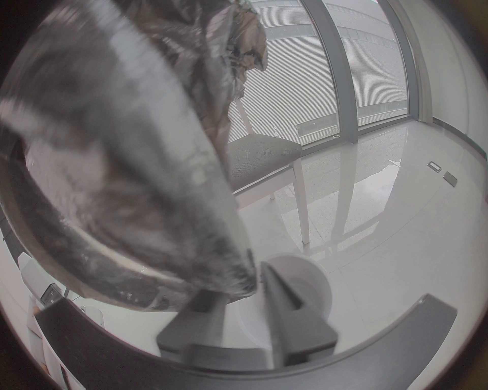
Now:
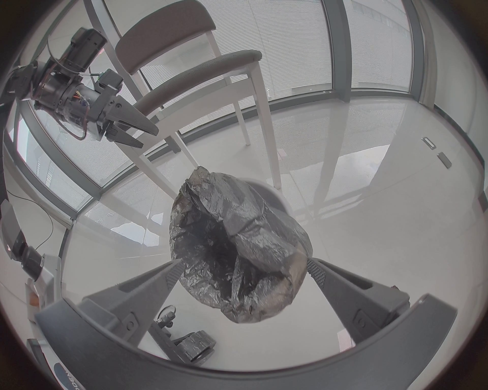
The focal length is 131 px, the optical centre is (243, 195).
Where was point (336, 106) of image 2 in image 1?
[346, 149]
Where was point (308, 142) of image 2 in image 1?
[327, 193]
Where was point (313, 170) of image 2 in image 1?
[334, 222]
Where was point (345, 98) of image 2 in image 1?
[353, 140]
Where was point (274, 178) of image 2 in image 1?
[303, 236]
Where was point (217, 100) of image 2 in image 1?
[266, 189]
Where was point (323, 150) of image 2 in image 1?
[341, 200]
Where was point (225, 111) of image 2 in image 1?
hidden
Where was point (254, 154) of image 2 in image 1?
[279, 209]
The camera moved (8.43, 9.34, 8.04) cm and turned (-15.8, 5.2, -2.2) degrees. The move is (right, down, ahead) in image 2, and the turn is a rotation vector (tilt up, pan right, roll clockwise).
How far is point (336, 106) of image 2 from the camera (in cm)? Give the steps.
Match in image 1: (346, 149)
Lens distortion: too large to triangulate
Depth ≈ 76.4 cm
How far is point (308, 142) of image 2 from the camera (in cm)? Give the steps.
Match in image 1: (327, 193)
Lens distortion: too large to triangulate
Depth ≈ 61.7 cm
